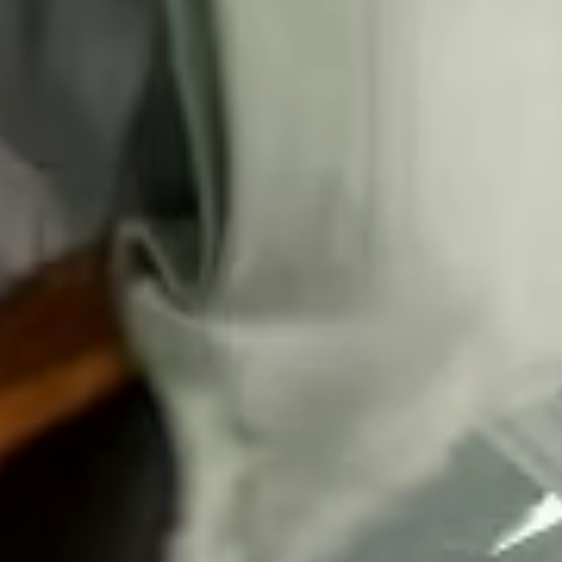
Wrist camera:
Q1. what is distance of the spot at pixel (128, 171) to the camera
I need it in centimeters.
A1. Along the camera's viewing axis, the spot at pixel (128, 171) is 14.3 cm out.

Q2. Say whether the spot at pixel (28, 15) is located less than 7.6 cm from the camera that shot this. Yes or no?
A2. No.

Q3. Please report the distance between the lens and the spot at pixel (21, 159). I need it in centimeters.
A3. The range from the camera to the spot at pixel (21, 159) is 13.4 cm.

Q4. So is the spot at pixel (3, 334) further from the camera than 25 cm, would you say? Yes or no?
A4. No.

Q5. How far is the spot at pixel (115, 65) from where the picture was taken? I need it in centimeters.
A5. The spot at pixel (115, 65) sits 13.4 cm from the camera.

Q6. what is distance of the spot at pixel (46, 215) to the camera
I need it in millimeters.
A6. Seen from the camera, the spot at pixel (46, 215) lies at a depth of 140 mm.

